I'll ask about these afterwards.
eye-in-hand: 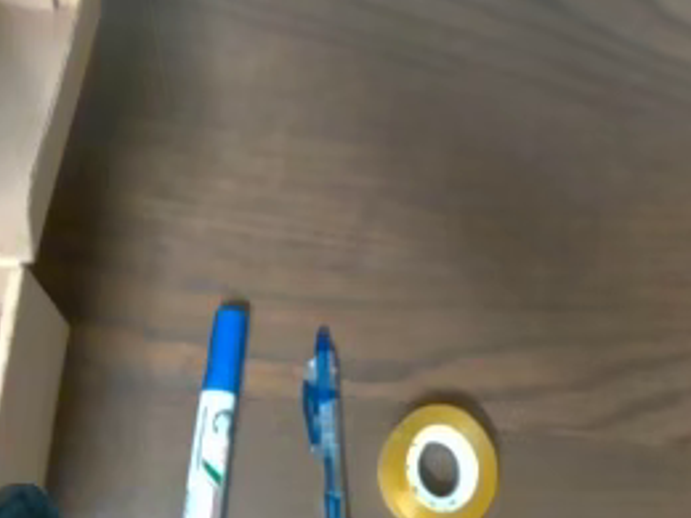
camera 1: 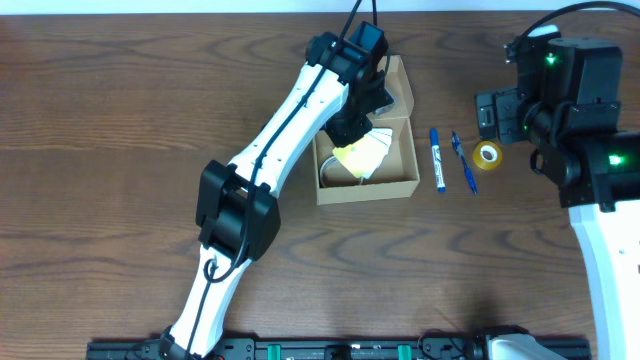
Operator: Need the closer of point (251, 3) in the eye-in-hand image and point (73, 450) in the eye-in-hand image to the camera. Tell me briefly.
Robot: The nearer one is point (73, 450) in the eye-in-hand image.
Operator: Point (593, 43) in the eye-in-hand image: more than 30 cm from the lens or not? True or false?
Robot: True.
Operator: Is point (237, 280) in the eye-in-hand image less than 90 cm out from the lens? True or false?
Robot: True.
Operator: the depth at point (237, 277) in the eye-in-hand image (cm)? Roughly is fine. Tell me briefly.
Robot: Roughly 43 cm.
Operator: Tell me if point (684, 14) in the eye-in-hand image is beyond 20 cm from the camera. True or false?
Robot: True.
